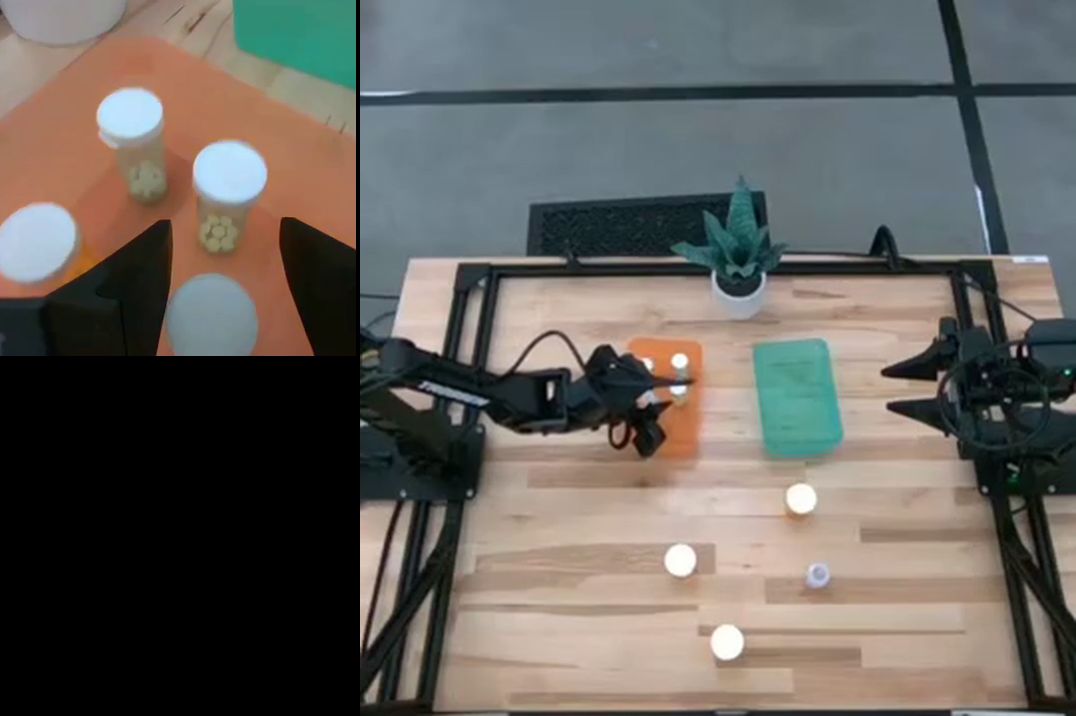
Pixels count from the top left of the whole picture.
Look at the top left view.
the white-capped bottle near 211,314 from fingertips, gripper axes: left 5 millimetres / down 13 millimetres / back 23 millimetres
